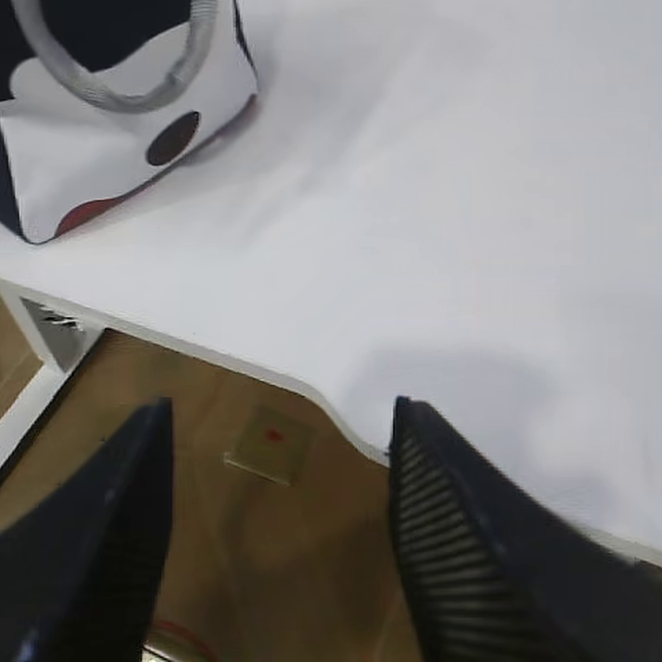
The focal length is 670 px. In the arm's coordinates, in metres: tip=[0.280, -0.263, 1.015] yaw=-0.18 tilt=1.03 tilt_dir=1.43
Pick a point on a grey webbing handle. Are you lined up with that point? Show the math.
Grey webbing handle: at (68, 72)
Where the gripper would land if lowered vertically: (302, 647)
Gap right in the picture ≈ -0.118 m
Gap up in the picture ≈ 0.275 m
Picture right, in the arm's axes = (cos(yaw), sin(yaw)) = (cos(-0.18), sin(-0.18)) = (0.984, -0.179)
Picture up, in the arm's axes = (-sin(yaw), cos(yaw)) = (0.179, 0.984)
Move = gap right × picture right + gap up × picture up = -0.118 × (0.984, -0.179) + 0.275 × (0.179, 0.984) = (-0.067, 0.292) m
Goal = tip + move = (0.280, -0.263) + (-0.067, 0.292) = (0.213, 0.029) m
Distance to move = √((-0.067)² + 0.292²) = 0.300 m
Lined up (within 0.02 m)? 0.300 ≥ 0.02, so no
